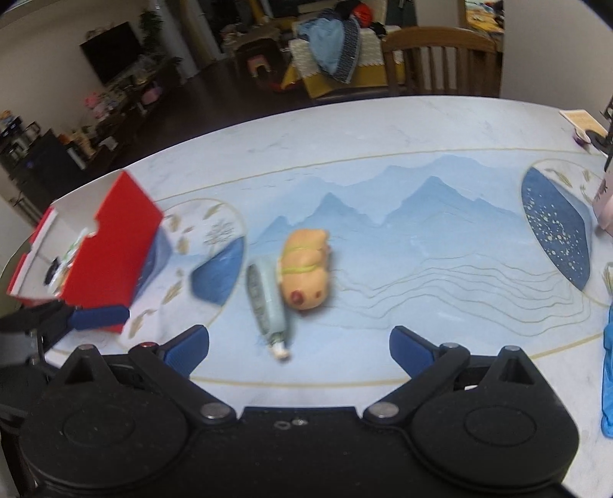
### Please tell me the depth of the toy located at (x=307, y=274) as seen from the camera. Tell me briefly.
24.6 cm.

### Please tell me the depth of the point at (x=209, y=56) as seen from the camera. Tell me briefly.
368.0 cm.

### Please tell me the depth of the point at (x=399, y=71) as seen from the camera. Tell me briefly.
145.6 cm.

